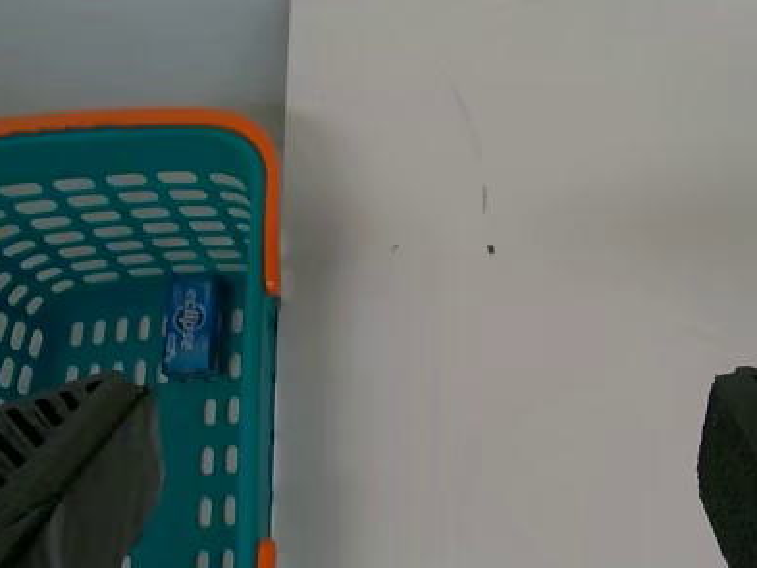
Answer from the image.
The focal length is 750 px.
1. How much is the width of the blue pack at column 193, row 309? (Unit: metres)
Best guess: 0.039 m.
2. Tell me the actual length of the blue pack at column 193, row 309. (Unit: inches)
3.1 in.
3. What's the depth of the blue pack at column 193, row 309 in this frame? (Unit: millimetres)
It's about 569 mm away.
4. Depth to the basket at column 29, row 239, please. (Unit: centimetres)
About 51.8 cm from the camera.
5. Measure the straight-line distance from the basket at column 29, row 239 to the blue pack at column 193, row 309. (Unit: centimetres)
Approximately 11.8 cm.
